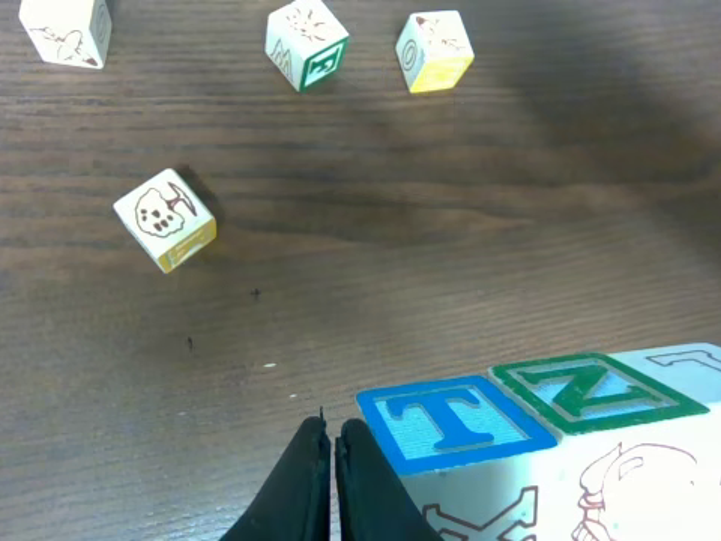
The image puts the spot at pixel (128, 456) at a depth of 0.203 m.
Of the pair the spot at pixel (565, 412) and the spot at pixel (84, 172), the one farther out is the spot at pixel (84, 172).
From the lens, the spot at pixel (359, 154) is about 0.266 m away.
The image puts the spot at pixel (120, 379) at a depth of 0.210 m.
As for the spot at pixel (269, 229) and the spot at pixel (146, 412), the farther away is the spot at pixel (269, 229).
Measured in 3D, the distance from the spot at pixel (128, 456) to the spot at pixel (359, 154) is 0.185 m.
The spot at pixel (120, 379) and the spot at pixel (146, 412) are 0.019 m apart.
